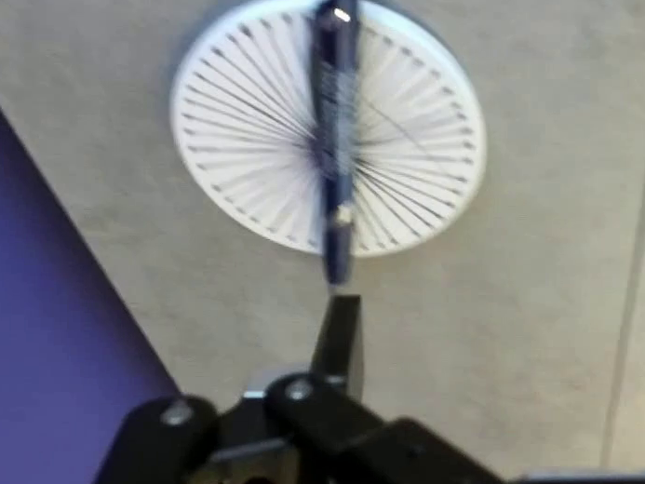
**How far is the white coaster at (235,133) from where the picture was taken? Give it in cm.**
about 23cm

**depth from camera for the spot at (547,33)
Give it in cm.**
about 19cm

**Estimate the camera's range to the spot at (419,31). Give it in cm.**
about 20cm

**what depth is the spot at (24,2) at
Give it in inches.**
about 9in

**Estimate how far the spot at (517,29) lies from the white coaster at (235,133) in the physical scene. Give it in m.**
about 0.10m

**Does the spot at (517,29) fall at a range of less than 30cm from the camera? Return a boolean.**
true

